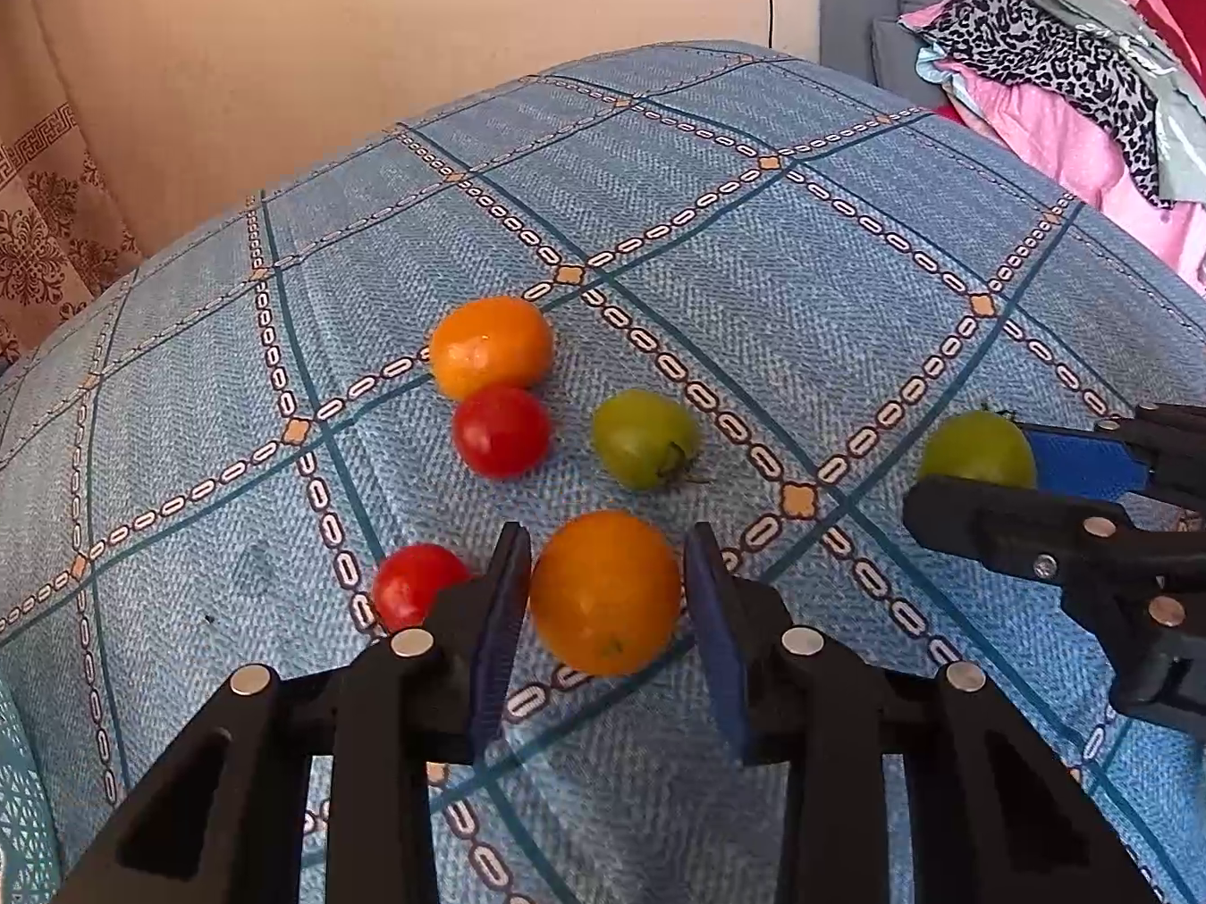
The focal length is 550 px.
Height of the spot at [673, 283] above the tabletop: 0in
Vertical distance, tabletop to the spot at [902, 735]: 2in
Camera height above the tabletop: 6in
